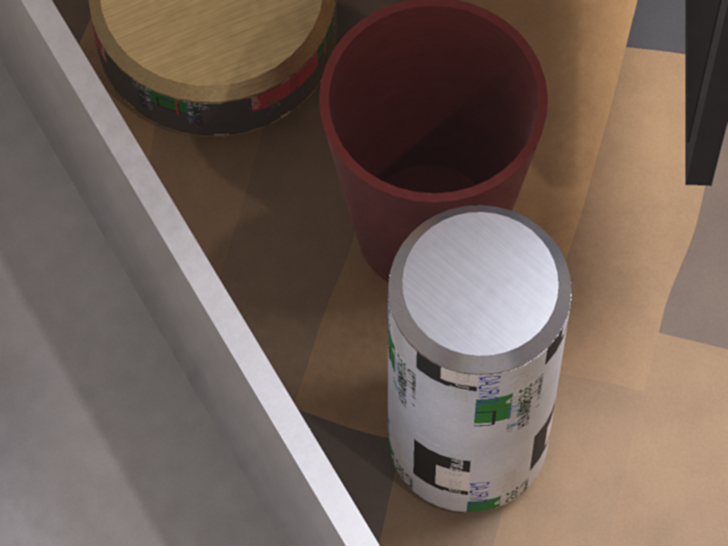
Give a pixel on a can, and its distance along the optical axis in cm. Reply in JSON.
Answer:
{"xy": [474, 355], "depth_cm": 79.9}

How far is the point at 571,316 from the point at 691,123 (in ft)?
0.416

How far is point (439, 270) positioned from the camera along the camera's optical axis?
0.810 metres

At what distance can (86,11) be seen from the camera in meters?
0.996

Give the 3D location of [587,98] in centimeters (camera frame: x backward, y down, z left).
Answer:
(-98.1, -6.1, -7.8)

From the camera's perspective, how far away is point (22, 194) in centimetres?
96.4

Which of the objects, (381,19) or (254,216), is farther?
(254,216)

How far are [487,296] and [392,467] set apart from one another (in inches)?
5.39

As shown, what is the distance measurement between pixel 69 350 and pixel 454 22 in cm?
17.4

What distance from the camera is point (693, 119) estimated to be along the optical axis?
0.836m

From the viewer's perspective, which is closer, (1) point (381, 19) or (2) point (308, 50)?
(1) point (381, 19)

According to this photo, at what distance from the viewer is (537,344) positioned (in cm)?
80.2

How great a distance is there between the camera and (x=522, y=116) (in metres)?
0.897

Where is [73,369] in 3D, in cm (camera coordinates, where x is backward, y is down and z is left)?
(-93.9, 3.2, 9.7)

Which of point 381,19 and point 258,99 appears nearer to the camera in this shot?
point 381,19

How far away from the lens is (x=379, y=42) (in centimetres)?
89.3

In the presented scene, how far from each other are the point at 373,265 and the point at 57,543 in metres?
0.142

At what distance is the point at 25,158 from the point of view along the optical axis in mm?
970
